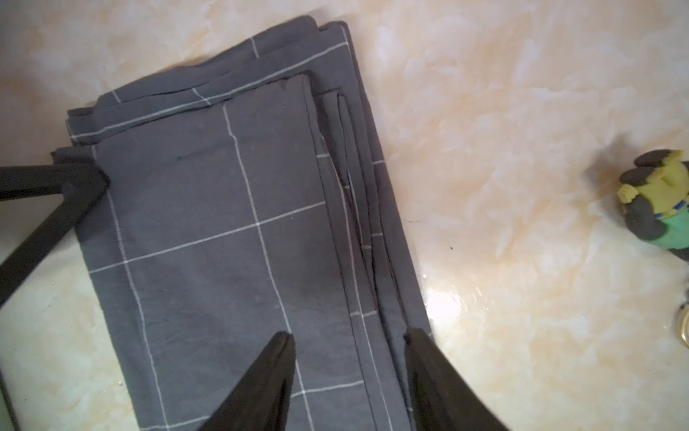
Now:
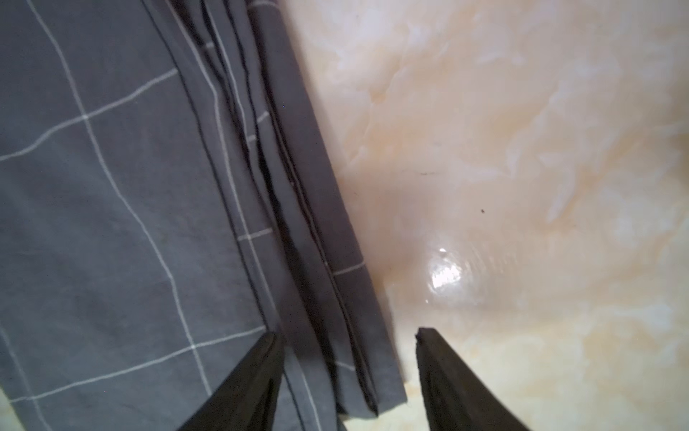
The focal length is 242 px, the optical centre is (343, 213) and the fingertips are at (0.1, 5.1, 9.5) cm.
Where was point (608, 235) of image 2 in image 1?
[538, 266]
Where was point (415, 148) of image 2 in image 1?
[404, 205]
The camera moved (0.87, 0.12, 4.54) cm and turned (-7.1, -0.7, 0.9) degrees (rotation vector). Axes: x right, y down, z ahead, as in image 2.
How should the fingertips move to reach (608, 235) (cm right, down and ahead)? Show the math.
Same point in image 1: (538, 266)
Lens distortion: small
Without the rotation = (538, 266) rotated by (7.1, 0.7, -0.9) degrees = (540, 233)
Parallax in x = 540 - 608 = -68 px
Pixels from centre = 540 - 343 = 197 px
Depth = (focal length * move right - pixels from centre * move ahead) / parallax = (242 * 0.87 - 197 * 4.54) / (-68) = (210.54 - 894.38) / (-68) = -683.84 / (-68) = 10.1 cm
Right of the camera = (x - centre x) * depth / focal length = (608 - 343) * 10.1 / 242 = 11.1 cm
Down from the camera = (y - centre y) * depth / focal length = (235 - 213) * 10.1 / 242 = 0.9 cm
From the fingertips = (right, down, depth) - fingertips = (11.1, 0.9, 10.1) - (0.1, 5.1, 9.5) = (11.0, -4.2, 0.6) cm
Between the fingers? no
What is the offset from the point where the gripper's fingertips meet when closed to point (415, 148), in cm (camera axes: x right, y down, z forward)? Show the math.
Same point in image 1: (404, 205)
Lens distortion: small, but non-square pixels can throw off triangulation
Estimated depth: about 10.1 cm
Right of the camera: about 3.0 cm
Down from the camera: about -2.5 cm
From the fingertips = (right, down, depth) - fingertips = (3.0, -2.5, 10.1) - (0.1, 5.1, 9.5) = (2.9, -7.6, 0.6) cm
Between the fingers? no
